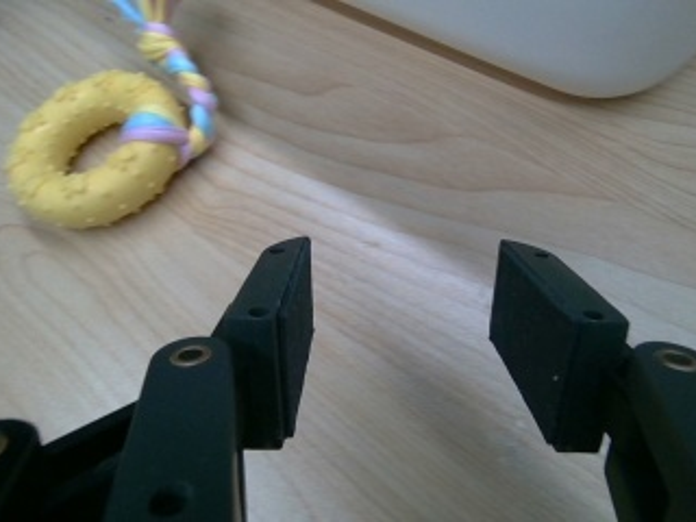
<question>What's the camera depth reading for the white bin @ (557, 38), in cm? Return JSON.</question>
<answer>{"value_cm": 14.9}</answer>
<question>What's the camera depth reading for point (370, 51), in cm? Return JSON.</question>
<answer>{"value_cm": 20.0}</answer>
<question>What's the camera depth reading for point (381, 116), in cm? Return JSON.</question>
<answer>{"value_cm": 18.3}</answer>
